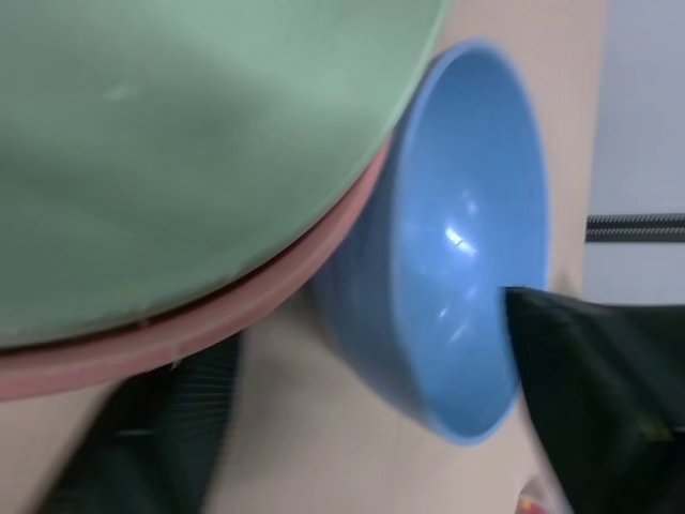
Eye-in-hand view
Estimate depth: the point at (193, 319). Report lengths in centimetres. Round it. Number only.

6

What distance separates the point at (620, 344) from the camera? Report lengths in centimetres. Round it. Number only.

6

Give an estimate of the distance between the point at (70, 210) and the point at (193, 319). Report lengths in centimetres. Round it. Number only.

6

